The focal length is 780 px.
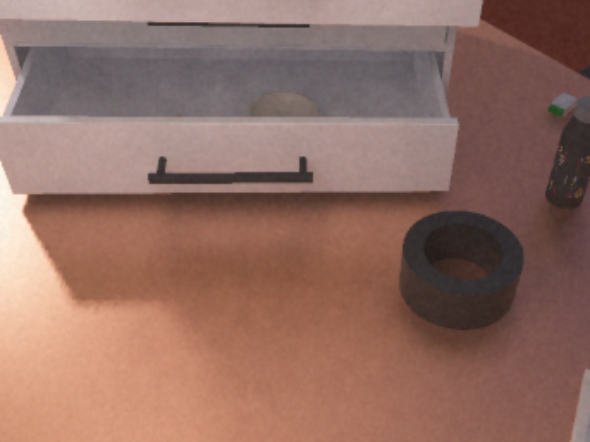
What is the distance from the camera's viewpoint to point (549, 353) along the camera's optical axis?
689mm

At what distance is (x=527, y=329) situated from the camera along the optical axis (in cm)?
71.1

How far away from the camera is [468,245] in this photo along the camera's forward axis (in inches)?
30.21

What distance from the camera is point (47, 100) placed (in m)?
0.949

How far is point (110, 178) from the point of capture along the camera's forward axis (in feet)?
2.745

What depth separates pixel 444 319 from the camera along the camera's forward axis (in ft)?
2.323

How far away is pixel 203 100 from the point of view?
97.5 centimetres

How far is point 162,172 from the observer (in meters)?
0.797

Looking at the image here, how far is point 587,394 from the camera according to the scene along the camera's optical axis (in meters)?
0.637

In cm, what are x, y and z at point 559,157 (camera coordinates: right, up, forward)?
(28.0, 6.8, 81.0)
